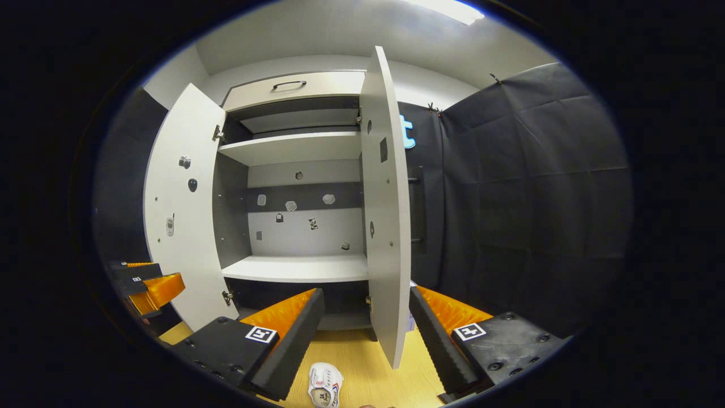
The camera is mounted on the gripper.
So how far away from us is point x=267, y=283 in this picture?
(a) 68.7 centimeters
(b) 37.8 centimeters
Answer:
(a)
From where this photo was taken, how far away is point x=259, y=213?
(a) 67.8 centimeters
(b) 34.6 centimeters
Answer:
(a)
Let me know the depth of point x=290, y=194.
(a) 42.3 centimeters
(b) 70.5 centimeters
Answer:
(b)
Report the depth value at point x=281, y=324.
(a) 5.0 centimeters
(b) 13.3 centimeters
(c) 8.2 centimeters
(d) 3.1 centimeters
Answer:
(c)
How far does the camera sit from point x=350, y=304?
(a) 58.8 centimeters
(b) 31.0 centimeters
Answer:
(a)
